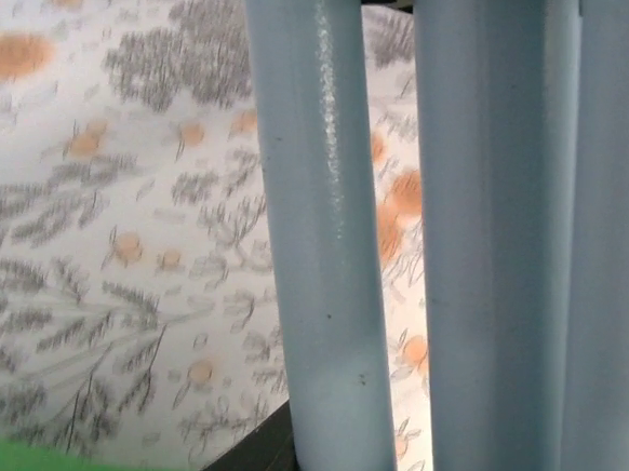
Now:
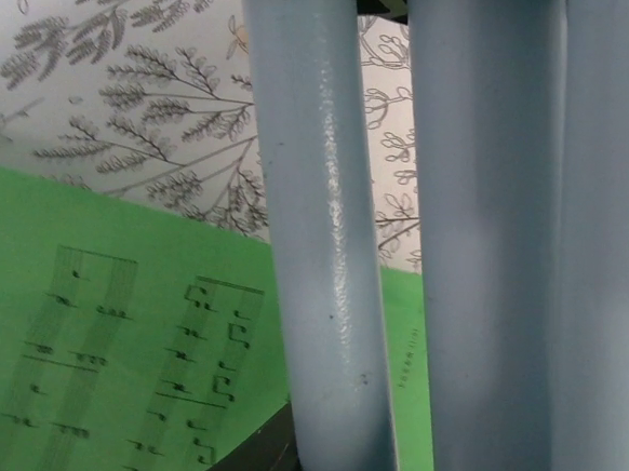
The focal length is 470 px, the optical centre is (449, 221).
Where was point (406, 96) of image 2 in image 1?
[273, 297]
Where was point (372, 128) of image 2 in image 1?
[235, 328]
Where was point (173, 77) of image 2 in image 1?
[42, 287]
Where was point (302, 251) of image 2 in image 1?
moved
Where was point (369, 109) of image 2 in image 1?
[234, 311]
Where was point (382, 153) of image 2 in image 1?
[242, 354]
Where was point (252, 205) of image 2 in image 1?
[98, 414]
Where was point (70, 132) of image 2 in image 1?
out of view
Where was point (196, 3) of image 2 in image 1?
[81, 218]
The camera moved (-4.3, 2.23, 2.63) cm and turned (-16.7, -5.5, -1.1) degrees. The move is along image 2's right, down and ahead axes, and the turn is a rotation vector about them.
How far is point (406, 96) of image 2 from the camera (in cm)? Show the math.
In image 1: (273, 297)
Lens distortion: small
Without the rotation = (273, 297) rotated by (16.7, 5.5, 1.1) degrees = (323, 156)
Shift in x = 323 − 406 = -83 px
Pixels from centre = 323 − 449 = -126 px
Depth = (focal length × move right − pixels from centre × move ahead) / shift = (470 × (-4.3) − (-126) × 2.63) / (-83) = (-2021 − (-331.38)) / (-83) = -1689.62 / (-83) = 20.4 cm
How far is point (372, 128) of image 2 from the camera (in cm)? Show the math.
In image 1: (235, 328)
Lens distortion: small
Without the rotation = (235, 328) rotated by (16.7, 5.5, 1.1) degrees = (291, 184)
Shift in x = 291 − 372 = -81 px
Pixels from centre = 291 − 449 = -158 px
Depth = (focal length × move right − pixels from centre × move ahead) / shift = (470 × (-4.3) − (-158) × 2.63) / (-81) = (-2021 − (-415.54)) / (-81) = -1605.46 / (-81) = 19.8 cm
